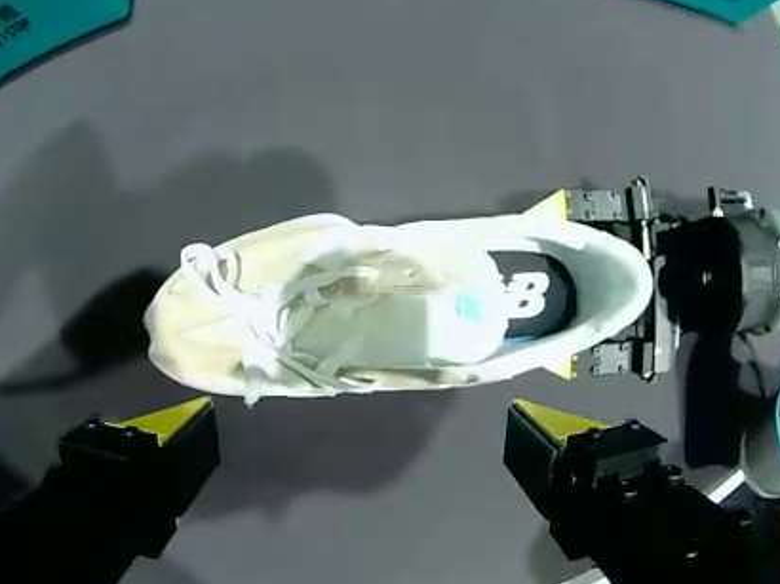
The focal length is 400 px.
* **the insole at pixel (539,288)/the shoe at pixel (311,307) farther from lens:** The insole.
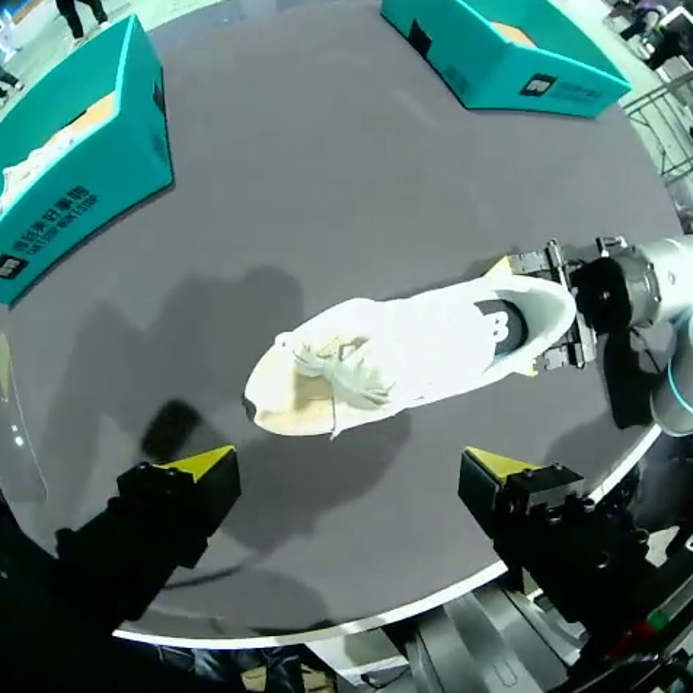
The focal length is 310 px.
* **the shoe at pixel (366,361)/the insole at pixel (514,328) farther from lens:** The insole.
